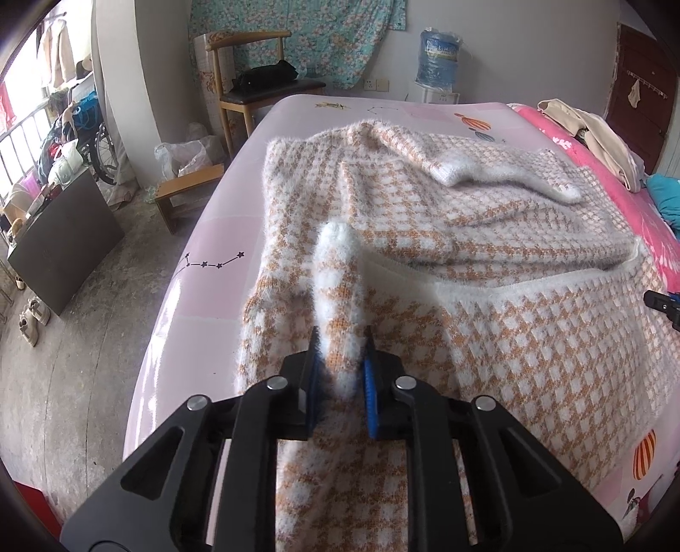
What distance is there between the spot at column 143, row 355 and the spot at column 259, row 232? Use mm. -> The direct distance between the spot at column 143, row 355 and the spot at column 259, row 232 works out to 719 millimetres.
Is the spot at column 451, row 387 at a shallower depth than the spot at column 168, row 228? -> Yep
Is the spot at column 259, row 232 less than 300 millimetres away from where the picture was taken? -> Yep
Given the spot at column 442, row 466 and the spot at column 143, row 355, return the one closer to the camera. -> In this photo, of the spot at column 442, row 466 and the spot at column 143, row 355, the one closer to the camera is the spot at column 442, row 466.
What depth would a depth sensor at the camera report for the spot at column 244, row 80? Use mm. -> In this image, the depth of the spot at column 244, row 80 is roughly 830 millimetres.
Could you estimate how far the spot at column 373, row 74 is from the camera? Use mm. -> Looking through the camera, the spot at column 373, row 74 is about 1349 millimetres away.
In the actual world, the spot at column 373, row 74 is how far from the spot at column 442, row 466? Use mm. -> The 3D distance between the spot at column 373, row 74 and the spot at column 442, row 466 comes to 1871 millimetres.
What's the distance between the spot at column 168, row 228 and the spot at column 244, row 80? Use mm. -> The estimated distance from the spot at column 244, row 80 to the spot at column 168, row 228 is 701 millimetres.
